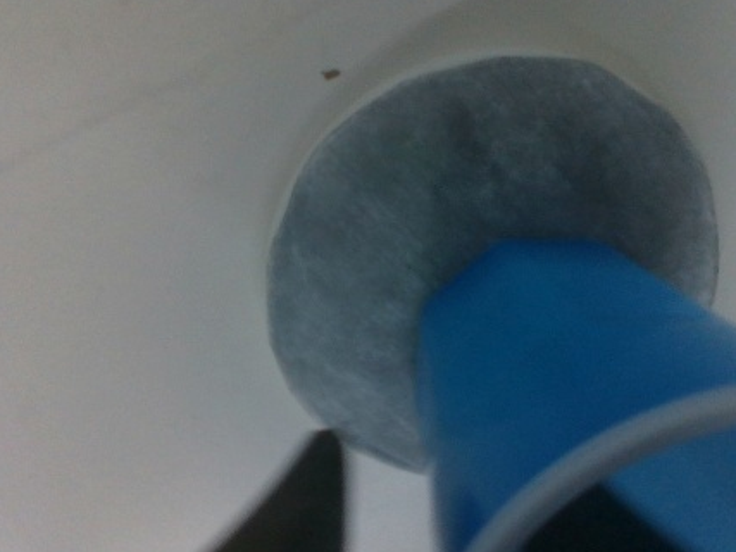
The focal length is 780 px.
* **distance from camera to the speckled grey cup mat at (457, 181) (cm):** 14
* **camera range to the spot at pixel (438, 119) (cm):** 13
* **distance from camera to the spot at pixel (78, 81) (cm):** 13
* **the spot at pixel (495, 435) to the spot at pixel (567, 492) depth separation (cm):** 4
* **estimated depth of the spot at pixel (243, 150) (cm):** 13
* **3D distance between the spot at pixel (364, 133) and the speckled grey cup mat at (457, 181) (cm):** 2
